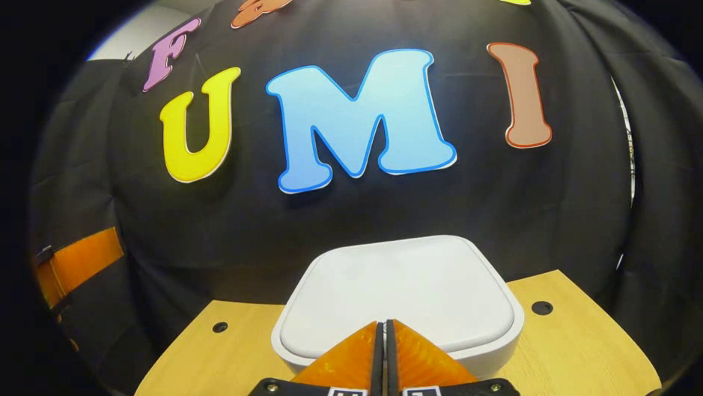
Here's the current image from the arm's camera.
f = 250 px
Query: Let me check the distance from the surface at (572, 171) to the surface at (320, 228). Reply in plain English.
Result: 62.7cm or so.
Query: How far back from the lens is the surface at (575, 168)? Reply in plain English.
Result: The camera is 38.8cm from the surface at (575, 168).
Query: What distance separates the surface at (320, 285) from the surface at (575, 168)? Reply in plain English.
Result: I'd say 62.7cm.
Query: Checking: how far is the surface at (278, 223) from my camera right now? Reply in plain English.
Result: It's roughly 51.6cm from the lens.
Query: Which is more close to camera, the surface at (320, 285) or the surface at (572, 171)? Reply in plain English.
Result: Pretty sure it's the surface at (320, 285).
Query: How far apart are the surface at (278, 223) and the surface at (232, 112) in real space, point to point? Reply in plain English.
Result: I'd say 32.1cm.
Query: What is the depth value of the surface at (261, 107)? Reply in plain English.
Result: About 46.5cm from the camera.
